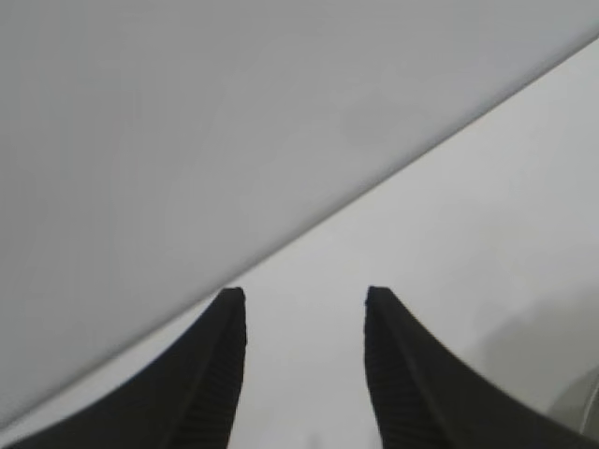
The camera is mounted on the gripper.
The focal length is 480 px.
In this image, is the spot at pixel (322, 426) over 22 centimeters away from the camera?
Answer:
Yes
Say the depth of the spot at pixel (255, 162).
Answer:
It's 35.7 centimeters away.
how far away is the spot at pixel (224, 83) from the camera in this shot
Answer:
It's roughly 29.6 centimeters from the lens.
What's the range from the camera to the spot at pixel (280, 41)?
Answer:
Maybe 29.6 centimeters.
